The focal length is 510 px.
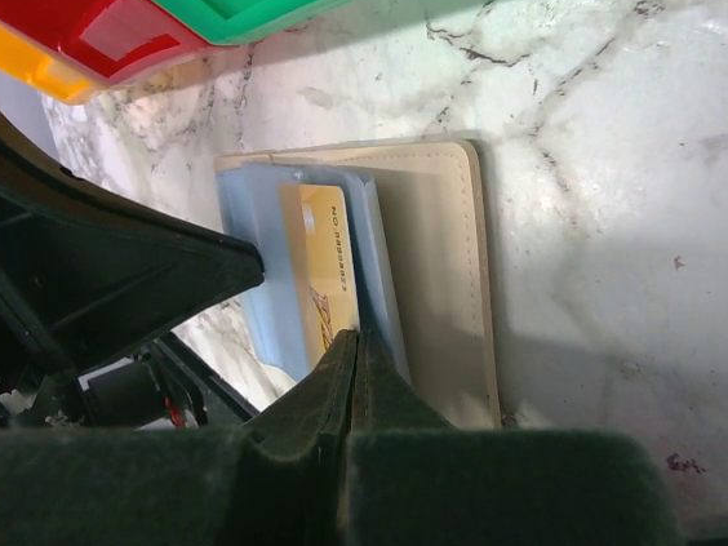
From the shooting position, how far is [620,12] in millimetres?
86

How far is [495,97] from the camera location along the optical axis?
4.37 inches

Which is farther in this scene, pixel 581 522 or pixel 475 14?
pixel 475 14

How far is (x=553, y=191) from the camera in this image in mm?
107

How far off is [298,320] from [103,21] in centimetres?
12.2

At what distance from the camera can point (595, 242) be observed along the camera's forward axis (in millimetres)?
103

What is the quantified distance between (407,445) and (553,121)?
0.09m

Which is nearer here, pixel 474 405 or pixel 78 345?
pixel 474 405

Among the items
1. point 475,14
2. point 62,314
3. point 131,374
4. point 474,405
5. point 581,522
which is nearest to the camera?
point 581,522

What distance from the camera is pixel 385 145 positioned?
14.3 cm

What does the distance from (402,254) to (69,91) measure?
0.25m

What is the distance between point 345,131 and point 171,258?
0.09 metres

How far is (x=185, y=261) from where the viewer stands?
19.7 cm

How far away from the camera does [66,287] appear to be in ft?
0.62

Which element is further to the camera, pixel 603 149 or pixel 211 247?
pixel 211 247

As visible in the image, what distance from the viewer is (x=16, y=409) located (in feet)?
0.58

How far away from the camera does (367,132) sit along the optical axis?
0.15m

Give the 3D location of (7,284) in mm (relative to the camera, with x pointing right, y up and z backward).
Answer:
(-119, -4, -171)

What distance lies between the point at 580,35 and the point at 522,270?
52 millimetres

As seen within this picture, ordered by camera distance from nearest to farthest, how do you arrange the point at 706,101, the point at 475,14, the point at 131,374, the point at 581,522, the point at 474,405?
the point at 581,522 → the point at 706,101 → the point at 475,14 → the point at 474,405 → the point at 131,374

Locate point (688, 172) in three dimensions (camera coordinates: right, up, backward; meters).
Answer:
(0.056, 0.017, -0.085)

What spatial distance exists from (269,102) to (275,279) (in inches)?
2.69

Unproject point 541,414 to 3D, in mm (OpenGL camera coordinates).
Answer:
(46, -37, -130)
